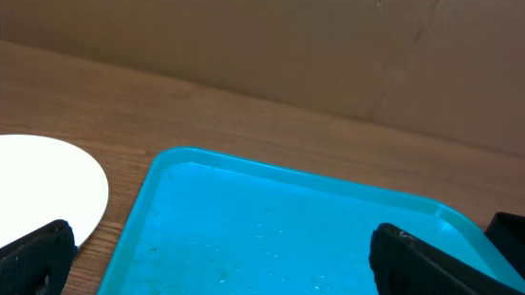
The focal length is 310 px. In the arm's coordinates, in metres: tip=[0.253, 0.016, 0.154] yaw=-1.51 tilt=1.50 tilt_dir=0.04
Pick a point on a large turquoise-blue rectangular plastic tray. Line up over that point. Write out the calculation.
Large turquoise-blue rectangular plastic tray: at (247, 228)
Going straight down, the gripper lands: below the image
Gap right in the image ≈ 0.065 m
Gap up in the image ≈ 0.158 m
Image right, in the arm's axes = (cos(yaw), sin(yaw)) = (cos(-1.51), sin(-1.51)) = (0.061, -0.998)
Image up, in the arm's axes = (-sin(yaw), cos(yaw)) = (0.998, 0.061)
Move = gap right × image right + gap up × image up = 0.065 × (0.061, -0.998) + 0.158 × (0.998, 0.061) = (0.162, -0.055) m
Target = tip + move = (0.253, 0.016) + (0.162, -0.055) = (0.415, -0.039) m
Length of the move = √(0.162² + (-0.055)²) = 0.171 m
Lined up before the move (within 0.02 m)? 0.171 ≥ 0.02, so no
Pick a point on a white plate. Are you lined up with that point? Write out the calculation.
White plate: at (3, 183)
Going straight down, the gripper lands: below the image
Gap right in the image ≈ -0.179 m
Gap up in the image ≈ 0.163 m
Image right, in the arm's axes = (cos(yaw), sin(yaw)) = (cos(-1.51), sin(-1.51)) = (0.061, -0.998)
Image up, in the arm's axes = (-sin(yaw), cos(yaw)) = (0.998, 0.061)
Move = gap right × image right + gap up × image up = -0.179 × (0.061, -0.998) + 0.163 × (0.998, 0.061) = (0.152, 0.189) m
Target = tip + move = (0.253, 0.016) + (0.152, 0.189) = (0.405, 0.205) m
Length of the move = √(0.152² + 0.189²) = 0.243 m
Lined up (within 0.02 m)? 0.243 ≥ 0.02, so no
